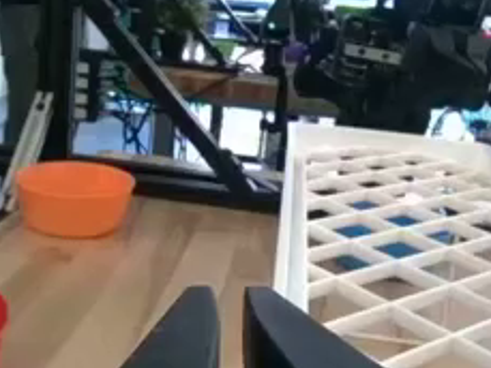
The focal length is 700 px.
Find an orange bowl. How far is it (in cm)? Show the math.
Pixel: (76, 191)
Endpoints: (20, 198), (129, 198)
Span in pixels = 129 - 20 = 109 px
Physical span: about 10.4 cm
Distance from the camera = focal length * physical span / span in pixels = 700 * 10.4 / 109 = 66.8 cm
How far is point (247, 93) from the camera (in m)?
1.792
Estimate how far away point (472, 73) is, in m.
0.525
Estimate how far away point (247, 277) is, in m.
0.614
